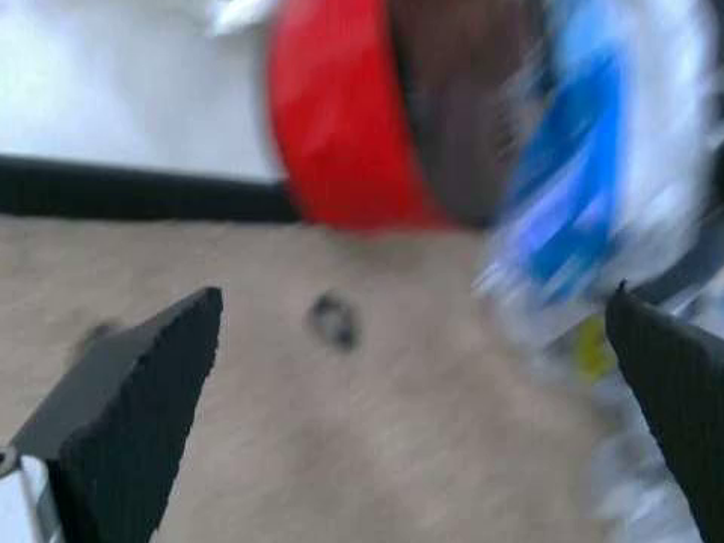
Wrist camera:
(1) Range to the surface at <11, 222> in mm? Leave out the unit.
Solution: 464
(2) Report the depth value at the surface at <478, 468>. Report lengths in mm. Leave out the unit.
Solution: 565
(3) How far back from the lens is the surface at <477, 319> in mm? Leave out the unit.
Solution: 752
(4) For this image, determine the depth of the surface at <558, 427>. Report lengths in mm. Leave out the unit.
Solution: 680
